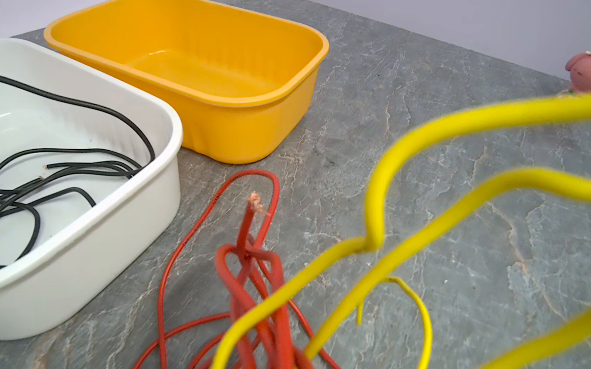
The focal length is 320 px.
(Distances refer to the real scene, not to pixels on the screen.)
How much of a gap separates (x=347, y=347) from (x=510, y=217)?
17.6 cm

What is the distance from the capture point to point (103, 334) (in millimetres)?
167

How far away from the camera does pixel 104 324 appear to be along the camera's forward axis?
0.171 meters

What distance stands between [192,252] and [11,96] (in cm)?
23.5

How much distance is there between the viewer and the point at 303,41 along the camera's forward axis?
335 millimetres

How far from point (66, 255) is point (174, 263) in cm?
7.2

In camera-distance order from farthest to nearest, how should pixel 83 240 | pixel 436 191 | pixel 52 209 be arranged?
pixel 436 191 → pixel 52 209 → pixel 83 240

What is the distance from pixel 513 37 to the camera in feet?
1.672

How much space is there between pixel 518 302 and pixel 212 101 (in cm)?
23.5

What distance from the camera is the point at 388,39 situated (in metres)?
0.519

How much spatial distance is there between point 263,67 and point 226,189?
0.169m

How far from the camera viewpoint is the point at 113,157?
265 millimetres

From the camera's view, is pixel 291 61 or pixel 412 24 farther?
pixel 412 24

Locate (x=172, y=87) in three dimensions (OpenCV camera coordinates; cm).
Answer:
(-8.9, -6.4, 22.9)

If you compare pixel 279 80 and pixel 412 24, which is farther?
pixel 412 24

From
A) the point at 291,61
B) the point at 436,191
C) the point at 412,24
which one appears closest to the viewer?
the point at 436,191

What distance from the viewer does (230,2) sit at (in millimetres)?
585

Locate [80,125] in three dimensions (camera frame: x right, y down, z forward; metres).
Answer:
(-0.190, -0.048, 0.274)

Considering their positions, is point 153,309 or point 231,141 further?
point 231,141

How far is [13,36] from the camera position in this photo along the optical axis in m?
0.448

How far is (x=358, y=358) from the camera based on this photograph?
176 millimetres

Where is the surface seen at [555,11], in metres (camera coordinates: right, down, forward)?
(0.345, -0.214, 0.485)

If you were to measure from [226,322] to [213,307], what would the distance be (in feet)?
0.039
